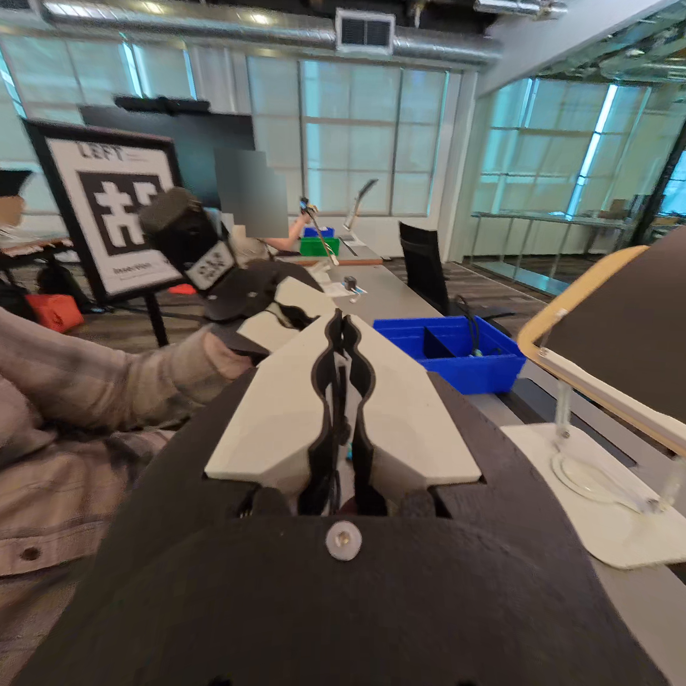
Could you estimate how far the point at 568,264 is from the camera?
16.4 feet

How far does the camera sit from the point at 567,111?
15.5 feet

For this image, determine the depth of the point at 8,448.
0.9 feet

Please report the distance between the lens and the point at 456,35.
11.9 feet

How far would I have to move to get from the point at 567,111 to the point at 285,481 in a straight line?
23.1 feet

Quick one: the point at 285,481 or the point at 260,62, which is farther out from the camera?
the point at 260,62

